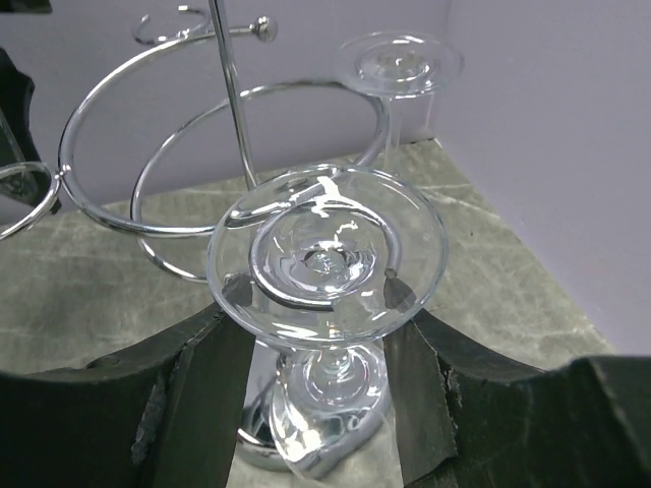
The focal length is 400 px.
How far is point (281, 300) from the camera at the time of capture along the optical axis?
0.112 metres

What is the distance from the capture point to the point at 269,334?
10.4 centimetres

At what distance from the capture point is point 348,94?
0.567m

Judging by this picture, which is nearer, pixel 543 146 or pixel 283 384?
pixel 283 384

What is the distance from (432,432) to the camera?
0.068 meters

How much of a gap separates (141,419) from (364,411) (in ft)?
0.907

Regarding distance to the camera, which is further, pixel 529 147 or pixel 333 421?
pixel 529 147

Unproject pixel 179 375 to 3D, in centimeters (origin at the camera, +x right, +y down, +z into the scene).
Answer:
(-2.9, 2.5, 7.5)

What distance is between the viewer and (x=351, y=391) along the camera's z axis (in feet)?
1.038

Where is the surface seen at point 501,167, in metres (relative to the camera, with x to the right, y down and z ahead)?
(0.200, -0.088, 0.472)

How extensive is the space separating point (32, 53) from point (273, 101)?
27.1 cm

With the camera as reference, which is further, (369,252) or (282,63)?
(282,63)

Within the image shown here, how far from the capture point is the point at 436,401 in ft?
0.215

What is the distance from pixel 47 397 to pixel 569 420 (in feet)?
0.174

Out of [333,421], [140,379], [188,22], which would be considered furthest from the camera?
[188,22]

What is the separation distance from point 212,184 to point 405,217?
471 millimetres

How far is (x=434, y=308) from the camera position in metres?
0.389

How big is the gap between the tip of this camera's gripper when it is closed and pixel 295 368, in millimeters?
196

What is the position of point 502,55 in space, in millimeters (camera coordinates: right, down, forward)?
(186, -205, 435)

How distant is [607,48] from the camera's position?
31.4 centimetres

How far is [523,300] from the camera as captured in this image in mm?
391

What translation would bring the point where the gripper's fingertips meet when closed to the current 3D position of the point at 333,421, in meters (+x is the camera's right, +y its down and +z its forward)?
(0.005, 0.118, 0.153)

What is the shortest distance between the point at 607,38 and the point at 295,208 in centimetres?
32.8

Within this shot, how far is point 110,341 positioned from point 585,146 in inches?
18.63

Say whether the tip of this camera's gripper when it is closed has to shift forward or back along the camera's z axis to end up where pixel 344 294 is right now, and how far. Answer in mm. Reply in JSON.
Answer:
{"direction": "back", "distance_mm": 36}

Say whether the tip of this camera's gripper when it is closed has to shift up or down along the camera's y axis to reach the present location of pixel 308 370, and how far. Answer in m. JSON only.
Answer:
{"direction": "down", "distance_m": 0.086}

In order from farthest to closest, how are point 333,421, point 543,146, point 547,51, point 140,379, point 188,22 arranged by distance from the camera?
point 188,22 → point 543,146 → point 547,51 → point 333,421 → point 140,379
